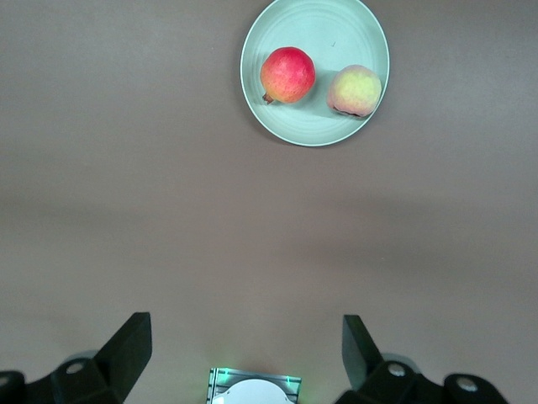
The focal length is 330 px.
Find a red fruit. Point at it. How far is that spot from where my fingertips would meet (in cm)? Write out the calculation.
Where the fingertips would meet: pixel (249, 321), depth ≈ 16.4 cm
Red fruit: pixel (288, 71), depth ≈ 44.5 cm
Ahead = object depth - fingertip depth = 44.5 - 16.4 = 28.1 cm
Right of the fingertips ≈ 3.5 cm
Down from the fingertips ≈ -24.0 cm
Straight-line distance = sqrt(ahead^2 + right^2 + down^2) = sqrt(28.1^2 + 3.5^2 + (-24.0)^2) = 37.1 cm
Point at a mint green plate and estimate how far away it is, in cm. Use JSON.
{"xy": [339, 33], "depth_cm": 49.2}
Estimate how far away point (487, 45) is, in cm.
50.2
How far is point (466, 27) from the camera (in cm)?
49.5
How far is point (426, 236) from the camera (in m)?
0.59
